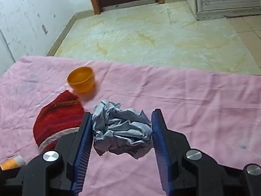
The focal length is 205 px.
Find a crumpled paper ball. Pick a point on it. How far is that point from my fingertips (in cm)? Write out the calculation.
Where the fingertips would meet: at (123, 124), depth ≈ 12.9 cm
Crumpled paper ball: at (120, 127), depth ≈ 10.8 cm
Ahead = object depth - fingertip depth = 10.8 - 12.9 = -2.1 cm
Right of the fingertips ≈ -0.2 cm
Down from the fingertips ≈ -0.4 cm
Straight-line distance = sqrt(ahead^2 + right^2 + down^2) = sqrt((-2.1)^2 + (-0.2)^2 + (-0.4)^2) = 2.1 cm
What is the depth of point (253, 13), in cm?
175.0
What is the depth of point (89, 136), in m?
0.104
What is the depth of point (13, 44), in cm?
143.2
